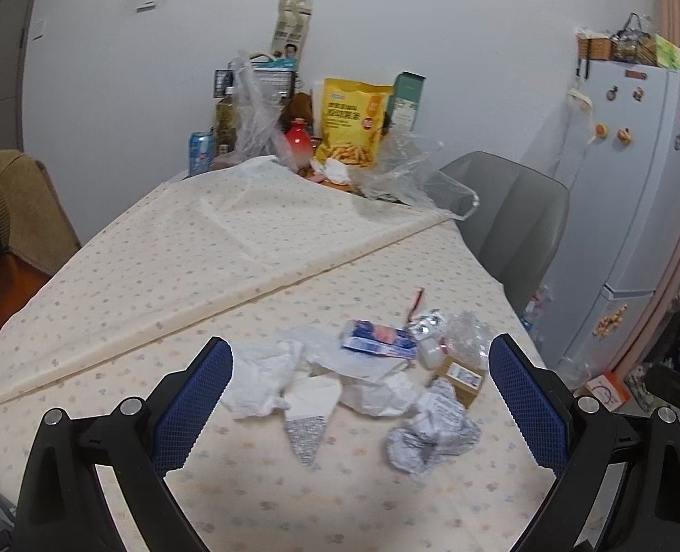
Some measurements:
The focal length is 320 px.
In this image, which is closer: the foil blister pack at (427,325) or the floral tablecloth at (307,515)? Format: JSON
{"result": "floral tablecloth"}
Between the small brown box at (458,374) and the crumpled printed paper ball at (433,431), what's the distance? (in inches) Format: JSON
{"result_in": 3.3}
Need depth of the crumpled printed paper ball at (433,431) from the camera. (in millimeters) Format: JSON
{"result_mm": 215}
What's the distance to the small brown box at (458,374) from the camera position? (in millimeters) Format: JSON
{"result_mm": 284}
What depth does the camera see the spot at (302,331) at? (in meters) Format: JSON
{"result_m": 0.311}
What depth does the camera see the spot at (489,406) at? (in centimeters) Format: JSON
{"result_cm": 28.4}
